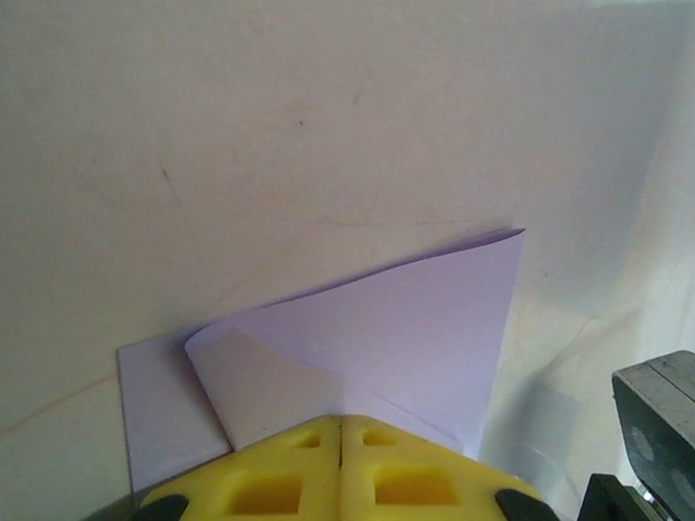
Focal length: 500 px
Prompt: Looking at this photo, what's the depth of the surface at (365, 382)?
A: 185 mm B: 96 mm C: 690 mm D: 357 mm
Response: B

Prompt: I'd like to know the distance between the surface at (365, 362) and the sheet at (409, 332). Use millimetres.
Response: 13 mm.

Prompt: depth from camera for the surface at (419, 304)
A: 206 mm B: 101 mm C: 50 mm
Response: B

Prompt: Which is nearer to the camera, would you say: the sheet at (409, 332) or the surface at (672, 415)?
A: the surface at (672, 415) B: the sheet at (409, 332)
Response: B

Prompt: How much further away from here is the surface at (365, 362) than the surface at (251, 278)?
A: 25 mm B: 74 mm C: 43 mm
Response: A

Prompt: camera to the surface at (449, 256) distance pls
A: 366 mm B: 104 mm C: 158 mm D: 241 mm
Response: B

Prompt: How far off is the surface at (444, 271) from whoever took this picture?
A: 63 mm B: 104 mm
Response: B

